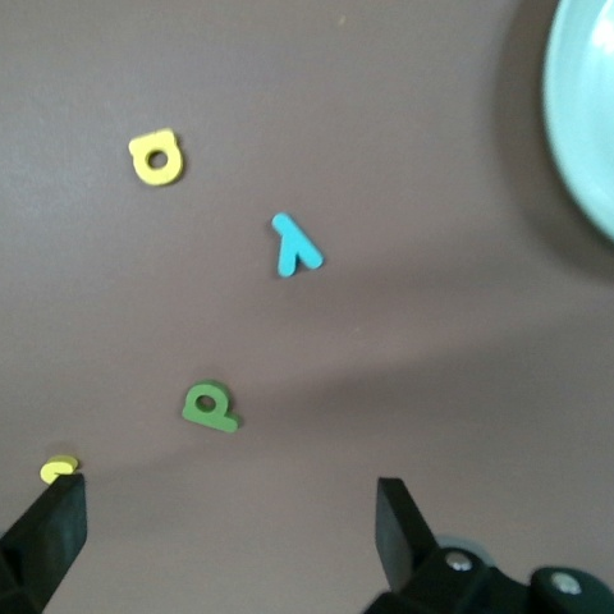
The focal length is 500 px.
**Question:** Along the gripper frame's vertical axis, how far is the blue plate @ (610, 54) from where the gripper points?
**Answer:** 6.9 inches up

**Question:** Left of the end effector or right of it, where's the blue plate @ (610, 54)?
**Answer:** Right

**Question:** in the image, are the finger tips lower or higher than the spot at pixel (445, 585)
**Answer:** Higher

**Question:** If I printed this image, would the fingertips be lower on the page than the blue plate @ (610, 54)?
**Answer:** Yes

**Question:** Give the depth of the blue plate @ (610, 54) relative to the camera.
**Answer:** About 9.5 inches

